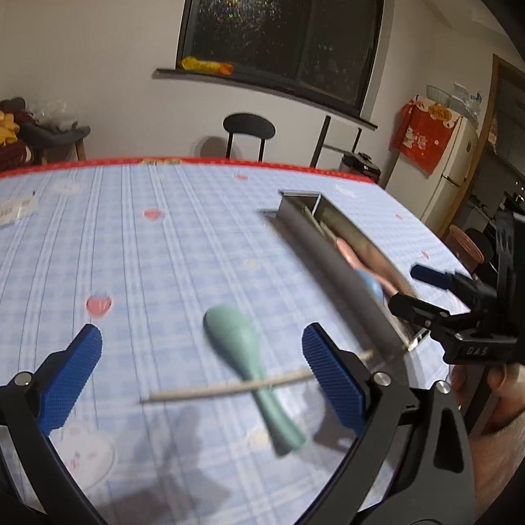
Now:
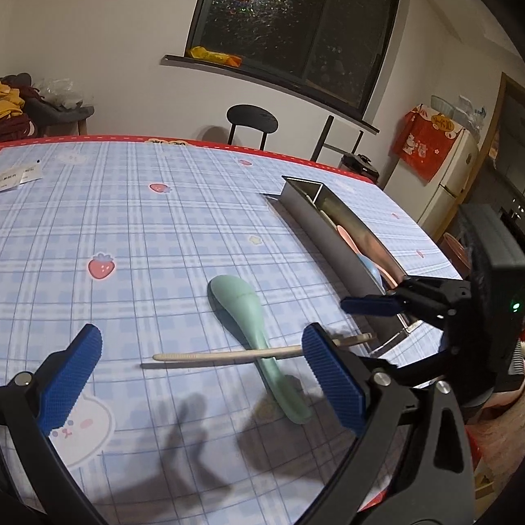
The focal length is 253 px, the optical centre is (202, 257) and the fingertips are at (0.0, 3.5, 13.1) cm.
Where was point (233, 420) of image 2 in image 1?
[229, 450]
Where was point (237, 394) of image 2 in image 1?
[234, 425]
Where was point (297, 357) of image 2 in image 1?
[294, 384]
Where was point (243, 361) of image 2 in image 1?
[239, 393]
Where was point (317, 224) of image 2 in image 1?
[316, 241]
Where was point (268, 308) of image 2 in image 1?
[265, 336]
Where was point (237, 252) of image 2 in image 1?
[233, 279]
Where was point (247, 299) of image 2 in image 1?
[242, 331]
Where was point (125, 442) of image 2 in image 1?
[128, 471]
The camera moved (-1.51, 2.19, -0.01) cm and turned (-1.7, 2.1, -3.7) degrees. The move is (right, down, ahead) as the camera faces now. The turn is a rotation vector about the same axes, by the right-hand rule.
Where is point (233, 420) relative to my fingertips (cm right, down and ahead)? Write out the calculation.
Same point in image 1: (229, 450)
Lens distortion: significant, but it mostly cancels in the depth
Without the rotation = (229, 450) rotated by (1.7, -2.1, 3.7) degrees = (207, 439)
Shift in x = 207 - 233 = -26 px
Pixels from centre = 207 - 202 = 5 px
Depth = (focal length * move right - pixels from centre * move ahead) / shift = (253 * (-1.51) - 5 * (-0.01)) / (-26) = (-382.03 - (-0.05)) / (-26) = -381.98 / (-26) = 14.7 cm
Right of the camera ≈ 2.1 cm
Down from the camera ≈ 11.3 cm
From the fingertips = (right, down, depth) - fingertips = (2.1, 11.3, 14.7) - (0.0, 3.5, 13.1) = (2.1, 7.8, 1.6) cm
Between the fingers? no
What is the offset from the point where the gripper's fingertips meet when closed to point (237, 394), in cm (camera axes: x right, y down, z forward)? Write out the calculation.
Same point in image 1: (234, 425)
Lens distortion: significant, but it mostly cancels in the depth
Without the rotation = (234, 425) rotated by (1.7, -2.1, 3.7) degrees = (214, 415)
Shift in x = 214 - 237 = -23 px
Pixels from centre = 214 - 202 = 12 px
Depth = (focal length * move right - pixels from centre * move ahead) / shift = (253 * (-1.51) - 12 * (-0.01)) / (-23) = (-382.03 - (-0.12)) / (-23) = -381.91 / (-23) = 16.6 cm
Right of the camera ≈ 2.6 cm
Down from the camera ≈ 10.1 cm
From the fingertips = (right, down, depth) - fingertips = (2.6, 10.1, 16.6) - (0.0, 3.5, 13.1) = (2.6, 6.6, 3.5) cm
Between the fingers? no
